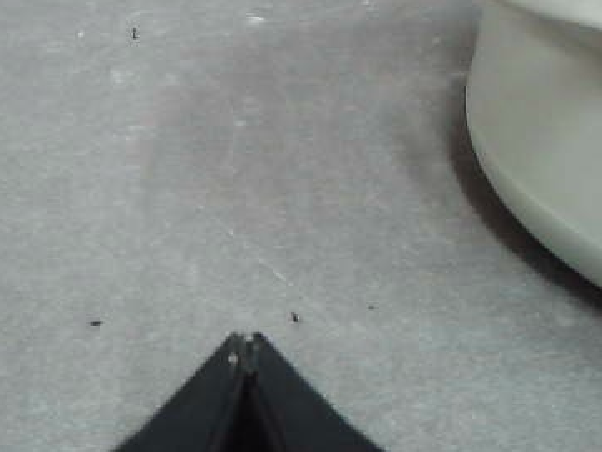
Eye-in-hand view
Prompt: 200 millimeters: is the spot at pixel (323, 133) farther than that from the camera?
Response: yep

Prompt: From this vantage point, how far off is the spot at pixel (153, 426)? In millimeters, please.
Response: 95 millimeters

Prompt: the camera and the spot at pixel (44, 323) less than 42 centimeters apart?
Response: yep

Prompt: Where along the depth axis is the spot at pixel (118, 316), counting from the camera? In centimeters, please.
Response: 27.5 centimeters

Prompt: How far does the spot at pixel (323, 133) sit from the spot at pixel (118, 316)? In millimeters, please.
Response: 151 millimeters

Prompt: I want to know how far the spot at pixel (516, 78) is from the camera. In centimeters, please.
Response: 26.7 centimeters

